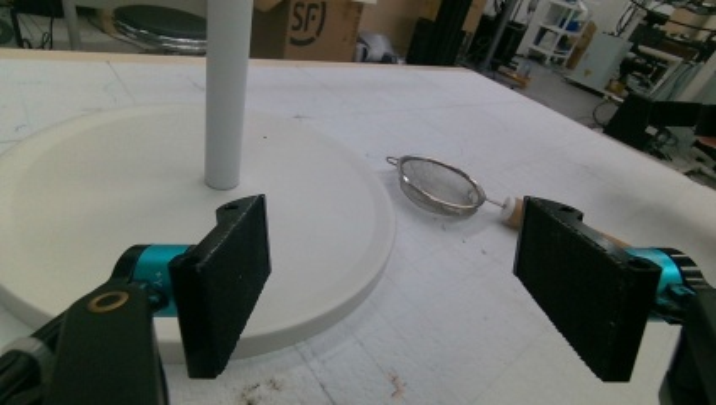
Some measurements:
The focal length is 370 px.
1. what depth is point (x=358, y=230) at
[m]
0.211m
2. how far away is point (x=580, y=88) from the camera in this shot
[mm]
4259mm
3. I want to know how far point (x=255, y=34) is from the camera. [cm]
179.2cm
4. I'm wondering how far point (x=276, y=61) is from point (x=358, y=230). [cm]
31.8cm
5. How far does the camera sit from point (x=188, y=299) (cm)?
6.6cm
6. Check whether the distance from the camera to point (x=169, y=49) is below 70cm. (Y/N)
N
